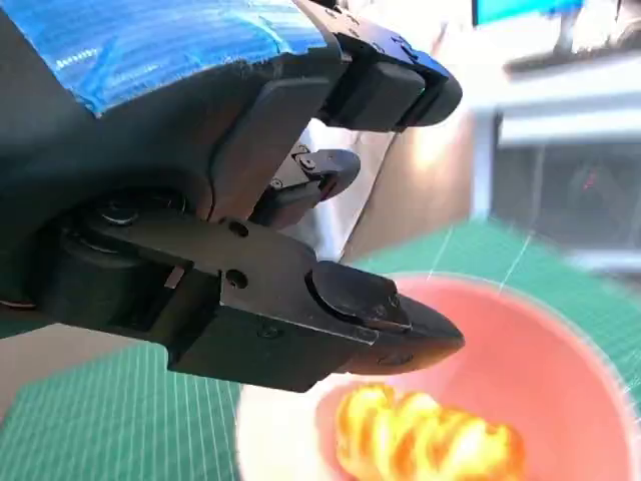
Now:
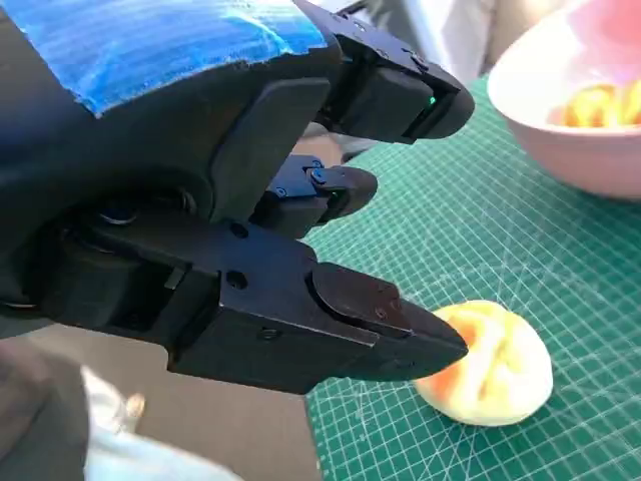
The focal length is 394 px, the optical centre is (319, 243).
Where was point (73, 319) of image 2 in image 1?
on the gripper
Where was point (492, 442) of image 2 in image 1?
out of view
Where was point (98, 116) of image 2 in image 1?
on the gripper
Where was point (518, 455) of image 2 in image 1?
out of view
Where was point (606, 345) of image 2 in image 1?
out of view
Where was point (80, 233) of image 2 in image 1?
on the gripper
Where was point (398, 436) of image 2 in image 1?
out of view
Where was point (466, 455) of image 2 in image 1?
out of view
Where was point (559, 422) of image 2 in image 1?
out of view
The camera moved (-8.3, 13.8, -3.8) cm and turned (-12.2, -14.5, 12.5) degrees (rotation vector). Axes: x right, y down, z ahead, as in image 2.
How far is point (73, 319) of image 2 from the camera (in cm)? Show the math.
In image 1: it moves with the camera, so can't triangulate
Depth by eye ~ 6.3 cm
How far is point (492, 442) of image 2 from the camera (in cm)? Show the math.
In image 1: out of view, so can't triangulate
Depth by eye ~ 21.8 cm
